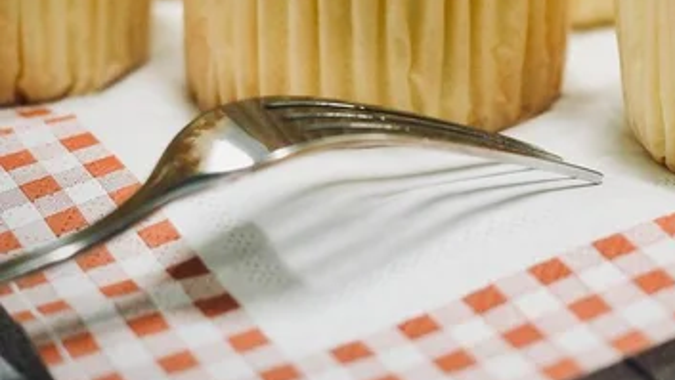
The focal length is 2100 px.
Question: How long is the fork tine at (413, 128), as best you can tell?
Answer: approximately 4.9 centimeters

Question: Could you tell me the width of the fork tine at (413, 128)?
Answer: approximately 0.3 centimeters

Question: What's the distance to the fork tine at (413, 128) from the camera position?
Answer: approximately 30.1 centimeters

